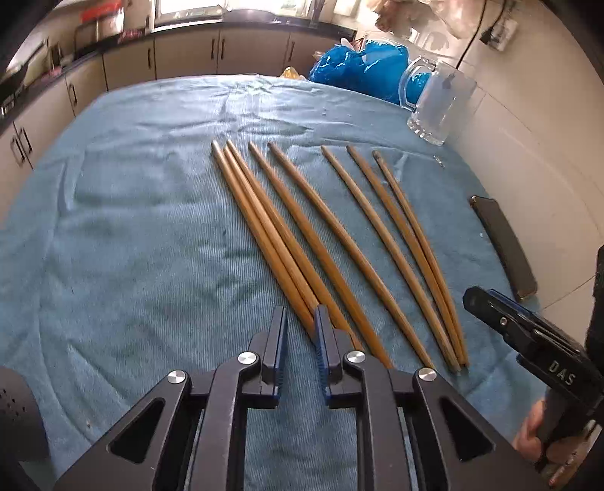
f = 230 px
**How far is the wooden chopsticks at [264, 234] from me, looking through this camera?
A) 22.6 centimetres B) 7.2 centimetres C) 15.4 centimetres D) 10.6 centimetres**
C

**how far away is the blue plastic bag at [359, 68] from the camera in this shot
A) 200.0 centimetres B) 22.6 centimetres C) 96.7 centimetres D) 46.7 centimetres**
D

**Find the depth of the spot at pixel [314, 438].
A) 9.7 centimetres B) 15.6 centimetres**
A

